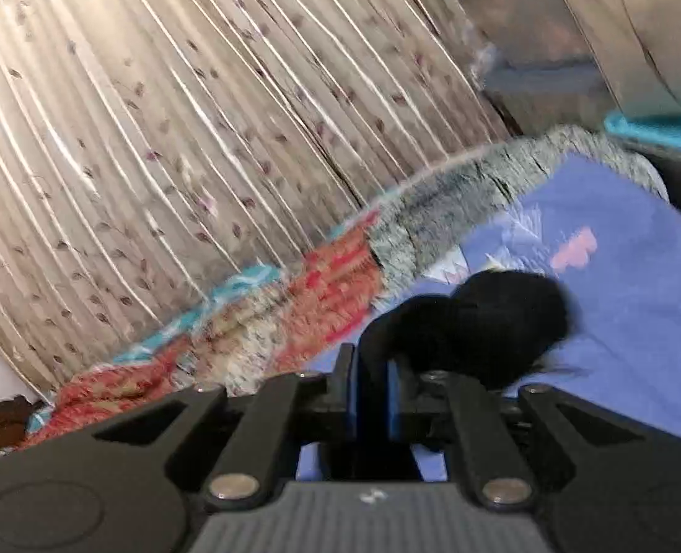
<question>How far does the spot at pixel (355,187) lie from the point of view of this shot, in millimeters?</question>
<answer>Approx. 1404 mm</answer>
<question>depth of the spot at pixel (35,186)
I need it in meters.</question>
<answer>Approx. 1.280 m</answer>
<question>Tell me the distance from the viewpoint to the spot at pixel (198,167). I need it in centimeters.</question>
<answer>Approx. 132.9 cm</answer>
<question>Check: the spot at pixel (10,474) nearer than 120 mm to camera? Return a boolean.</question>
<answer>True</answer>
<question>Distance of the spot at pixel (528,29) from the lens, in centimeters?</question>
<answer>Approx. 84.4 cm</answer>
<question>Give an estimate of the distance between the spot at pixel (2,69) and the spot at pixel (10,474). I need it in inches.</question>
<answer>Approx. 67.0 in</answer>
